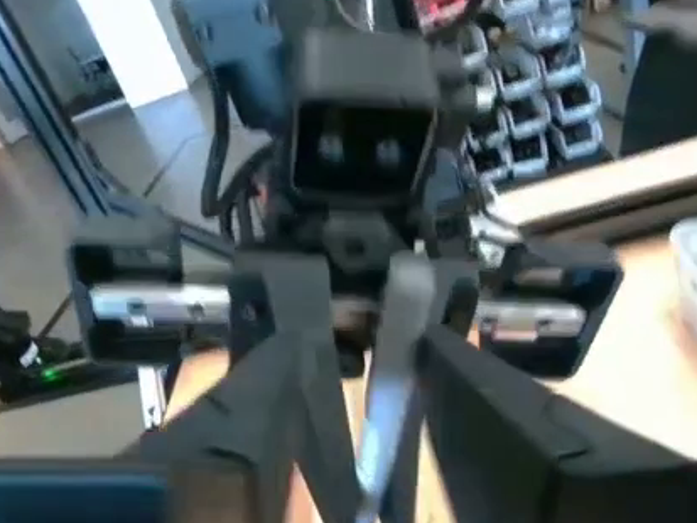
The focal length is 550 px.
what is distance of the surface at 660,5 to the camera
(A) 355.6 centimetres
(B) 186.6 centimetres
(B)
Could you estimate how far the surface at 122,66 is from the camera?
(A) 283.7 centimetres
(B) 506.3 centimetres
(B)
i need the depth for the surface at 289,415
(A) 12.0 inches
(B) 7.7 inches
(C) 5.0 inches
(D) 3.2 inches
(D)
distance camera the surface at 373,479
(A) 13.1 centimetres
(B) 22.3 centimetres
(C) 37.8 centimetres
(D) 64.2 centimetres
(A)
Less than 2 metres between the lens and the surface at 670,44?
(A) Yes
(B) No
(A)
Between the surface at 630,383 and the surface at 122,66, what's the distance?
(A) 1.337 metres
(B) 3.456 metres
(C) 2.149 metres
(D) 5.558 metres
(D)
